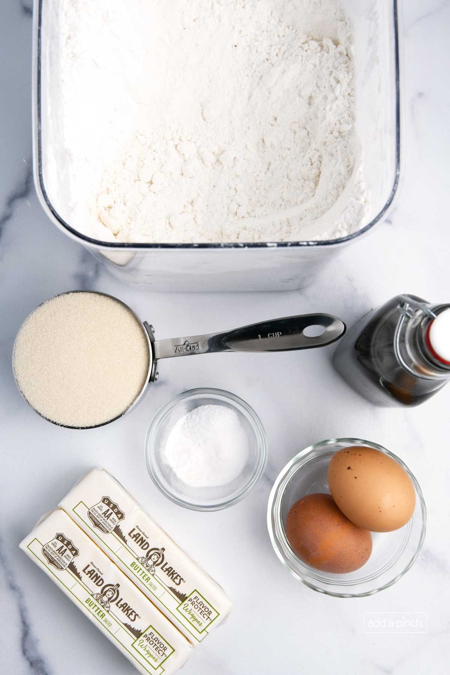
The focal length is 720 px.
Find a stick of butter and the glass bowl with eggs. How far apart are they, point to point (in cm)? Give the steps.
Stick of butter: at (147, 555), depth ≈ 43.8 cm
Glass bowl with eggs: at (347, 518), depth ≈ 42.3 cm
Gap in the image plane ≈ 12.2 cm
Depth gap = 43.8 − 42.3 = 1.5 cm
Total distance = √(gap in the image plane² + depth gap²) = √(12.2² + 1.5²) = 12.3 cm
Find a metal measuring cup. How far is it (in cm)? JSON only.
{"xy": [231, 342], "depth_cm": 44.1}
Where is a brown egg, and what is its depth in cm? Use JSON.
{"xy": [371, 489], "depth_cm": 40.3}
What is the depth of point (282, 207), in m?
0.419
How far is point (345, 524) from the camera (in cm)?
42.0
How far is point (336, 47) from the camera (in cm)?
41.6
